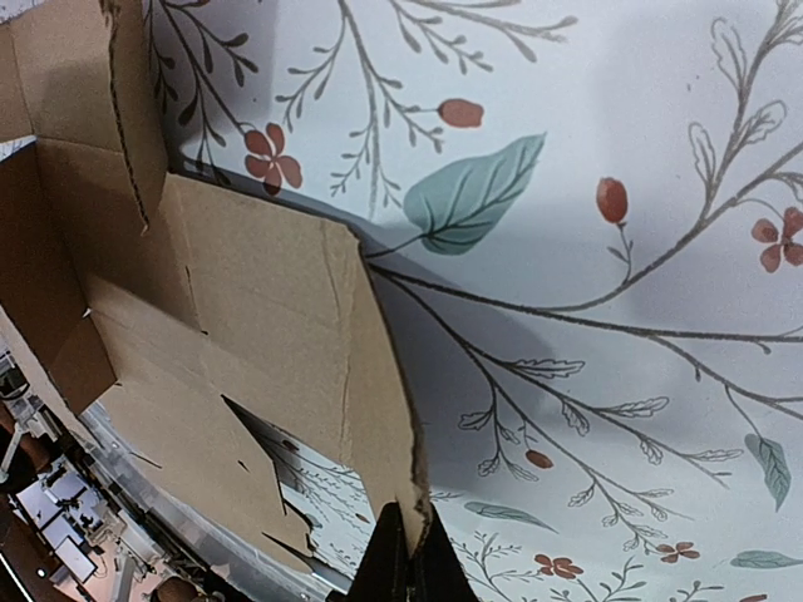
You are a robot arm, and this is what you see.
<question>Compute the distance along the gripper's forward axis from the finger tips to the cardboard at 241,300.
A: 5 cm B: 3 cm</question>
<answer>A</answer>
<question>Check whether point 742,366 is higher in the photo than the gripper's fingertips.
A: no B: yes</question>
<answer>B</answer>
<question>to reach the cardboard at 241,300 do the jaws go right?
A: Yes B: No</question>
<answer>B</answer>
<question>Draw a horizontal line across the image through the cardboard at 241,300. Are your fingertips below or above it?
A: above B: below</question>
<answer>B</answer>
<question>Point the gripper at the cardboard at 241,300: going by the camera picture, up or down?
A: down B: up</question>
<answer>B</answer>
